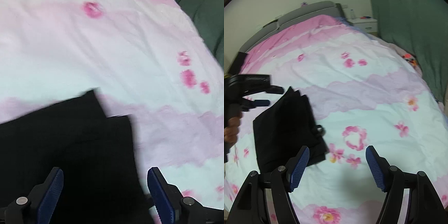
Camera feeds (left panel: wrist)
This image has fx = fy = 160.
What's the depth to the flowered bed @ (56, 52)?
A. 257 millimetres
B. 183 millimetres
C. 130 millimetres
A
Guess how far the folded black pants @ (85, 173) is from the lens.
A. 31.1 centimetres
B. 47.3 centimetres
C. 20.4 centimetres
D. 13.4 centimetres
C
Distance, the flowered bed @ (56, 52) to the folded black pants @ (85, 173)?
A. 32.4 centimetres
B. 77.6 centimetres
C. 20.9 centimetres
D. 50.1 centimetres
C
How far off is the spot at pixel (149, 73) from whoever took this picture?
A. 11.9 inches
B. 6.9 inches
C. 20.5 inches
A
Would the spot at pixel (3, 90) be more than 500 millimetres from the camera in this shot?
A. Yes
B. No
B
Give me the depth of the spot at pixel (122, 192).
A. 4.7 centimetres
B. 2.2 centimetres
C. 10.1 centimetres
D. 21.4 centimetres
D
